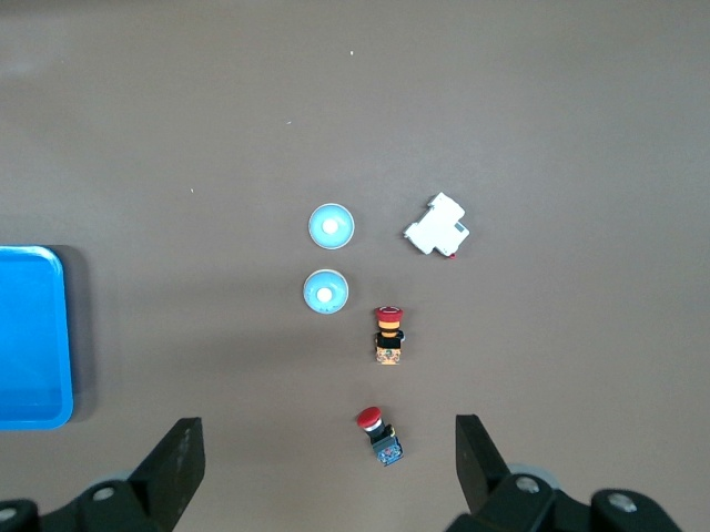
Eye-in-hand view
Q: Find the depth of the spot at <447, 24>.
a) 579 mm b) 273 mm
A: a
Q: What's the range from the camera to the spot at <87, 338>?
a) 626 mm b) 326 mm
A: a
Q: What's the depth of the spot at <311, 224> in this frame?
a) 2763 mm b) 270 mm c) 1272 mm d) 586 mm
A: d
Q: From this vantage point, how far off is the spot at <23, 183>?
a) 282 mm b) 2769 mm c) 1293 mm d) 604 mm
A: d
